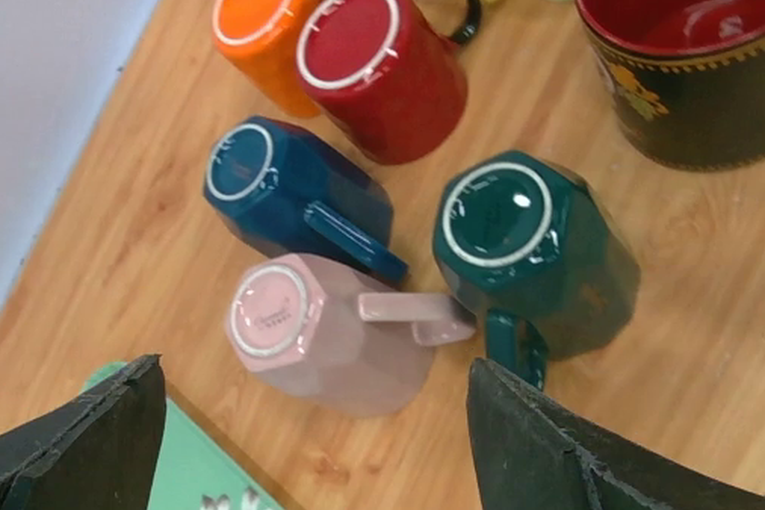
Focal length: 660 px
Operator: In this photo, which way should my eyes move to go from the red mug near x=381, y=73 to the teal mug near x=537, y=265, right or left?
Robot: Right.
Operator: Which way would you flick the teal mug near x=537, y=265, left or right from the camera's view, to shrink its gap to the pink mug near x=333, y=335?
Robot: Left.
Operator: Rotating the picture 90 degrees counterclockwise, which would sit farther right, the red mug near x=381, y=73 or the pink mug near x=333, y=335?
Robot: The pink mug.
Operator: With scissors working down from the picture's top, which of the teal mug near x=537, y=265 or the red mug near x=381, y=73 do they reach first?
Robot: The red mug.
